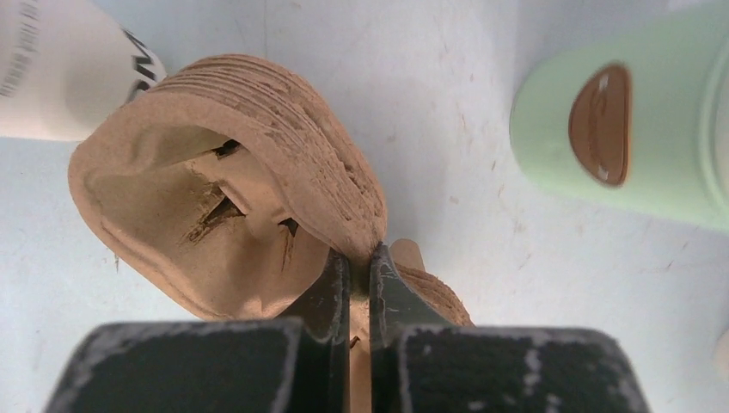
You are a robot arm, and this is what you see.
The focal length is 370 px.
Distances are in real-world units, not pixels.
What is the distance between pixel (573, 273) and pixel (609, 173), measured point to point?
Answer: 13.5 cm.
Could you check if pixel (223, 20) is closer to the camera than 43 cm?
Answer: Yep.
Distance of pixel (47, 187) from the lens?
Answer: 23.2 cm.
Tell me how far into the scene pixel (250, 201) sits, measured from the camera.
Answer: 17.3 cm.
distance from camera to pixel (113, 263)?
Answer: 24.6 cm.
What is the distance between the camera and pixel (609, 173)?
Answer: 18.0 cm.
